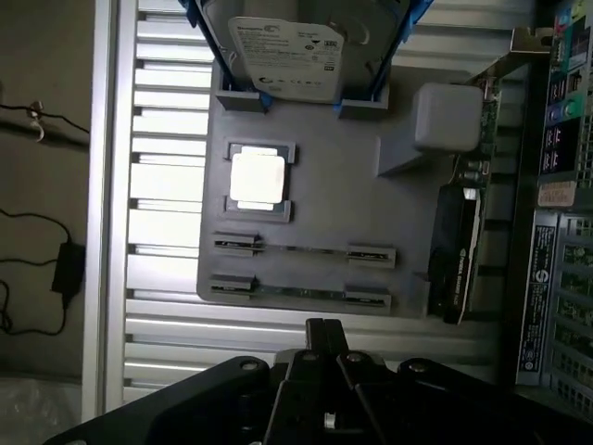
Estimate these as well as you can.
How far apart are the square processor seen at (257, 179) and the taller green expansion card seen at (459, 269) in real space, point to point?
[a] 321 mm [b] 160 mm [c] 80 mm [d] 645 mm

b

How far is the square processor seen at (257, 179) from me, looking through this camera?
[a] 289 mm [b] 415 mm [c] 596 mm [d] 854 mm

a

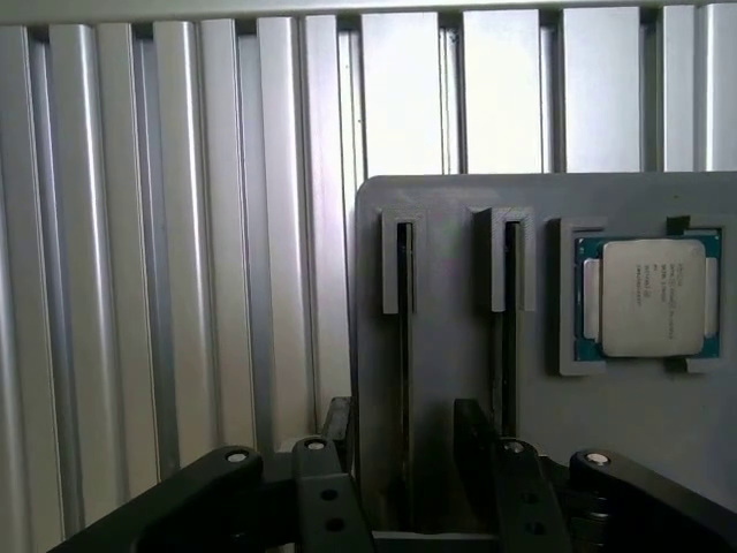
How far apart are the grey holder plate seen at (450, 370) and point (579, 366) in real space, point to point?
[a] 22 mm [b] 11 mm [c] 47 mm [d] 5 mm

c

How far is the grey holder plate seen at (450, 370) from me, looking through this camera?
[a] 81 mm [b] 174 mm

b

